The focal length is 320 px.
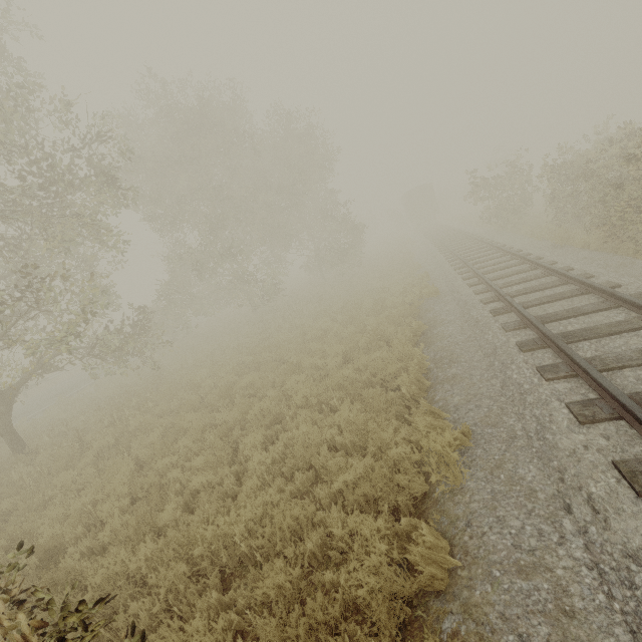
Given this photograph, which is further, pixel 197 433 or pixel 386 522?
pixel 197 433

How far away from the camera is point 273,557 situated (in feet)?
13.6

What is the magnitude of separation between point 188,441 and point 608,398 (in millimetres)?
7751

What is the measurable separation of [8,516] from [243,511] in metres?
7.61

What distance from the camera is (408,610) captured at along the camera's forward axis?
3.25 metres

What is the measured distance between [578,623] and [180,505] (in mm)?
5663

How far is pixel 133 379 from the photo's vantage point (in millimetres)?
15828

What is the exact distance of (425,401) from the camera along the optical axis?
19.1 ft

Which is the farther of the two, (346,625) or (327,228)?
(327,228)

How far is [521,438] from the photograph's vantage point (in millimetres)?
4125

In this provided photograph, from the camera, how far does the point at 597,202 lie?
37.8 ft

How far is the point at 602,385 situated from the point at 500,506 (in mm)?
2078

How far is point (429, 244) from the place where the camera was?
2398 centimetres

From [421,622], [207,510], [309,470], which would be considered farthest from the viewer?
[309,470]

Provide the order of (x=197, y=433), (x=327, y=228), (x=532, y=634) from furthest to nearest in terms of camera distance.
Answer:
1. (x=327, y=228)
2. (x=197, y=433)
3. (x=532, y=634)

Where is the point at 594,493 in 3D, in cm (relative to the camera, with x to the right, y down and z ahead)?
(260, 164, 306)

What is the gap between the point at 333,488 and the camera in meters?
4.84

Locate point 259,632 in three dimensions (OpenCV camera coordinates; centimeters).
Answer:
(-62, 313, 322)

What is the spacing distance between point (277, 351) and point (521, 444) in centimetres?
864

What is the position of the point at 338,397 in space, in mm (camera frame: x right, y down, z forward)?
(413, 1803, 7543)

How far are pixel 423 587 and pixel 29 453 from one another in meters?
12.2

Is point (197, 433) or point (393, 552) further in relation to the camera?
point (197, 433)
